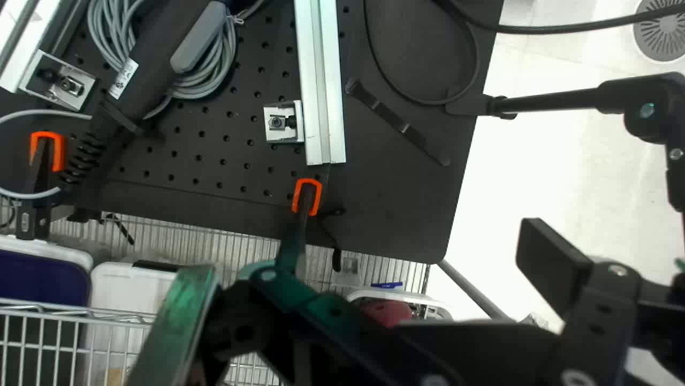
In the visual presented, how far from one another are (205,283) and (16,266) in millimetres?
1015

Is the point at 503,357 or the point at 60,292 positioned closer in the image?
the point at 503,357

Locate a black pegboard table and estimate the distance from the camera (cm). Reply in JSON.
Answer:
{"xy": [395, 203], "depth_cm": 45.0}

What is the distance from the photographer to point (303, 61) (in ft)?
1.314

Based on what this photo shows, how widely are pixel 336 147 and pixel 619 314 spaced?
35.0 centimetres

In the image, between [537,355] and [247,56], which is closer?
[537,355]

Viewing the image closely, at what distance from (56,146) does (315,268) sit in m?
0.782

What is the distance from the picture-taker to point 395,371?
0.239ft

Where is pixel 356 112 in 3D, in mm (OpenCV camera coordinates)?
(16, -90, 433)

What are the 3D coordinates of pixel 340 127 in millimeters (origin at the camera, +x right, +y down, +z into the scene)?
(-2, -71, 421)

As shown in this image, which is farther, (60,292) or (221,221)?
(60,292)

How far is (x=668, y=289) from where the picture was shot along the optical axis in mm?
114

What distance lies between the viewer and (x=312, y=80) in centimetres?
40.8

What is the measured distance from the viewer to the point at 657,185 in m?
1.262

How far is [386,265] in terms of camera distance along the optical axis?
1122 millimetres

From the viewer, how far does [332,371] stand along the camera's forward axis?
0.329ft

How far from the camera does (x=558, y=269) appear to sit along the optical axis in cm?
13.4

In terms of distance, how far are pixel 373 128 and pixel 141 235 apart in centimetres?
90.0
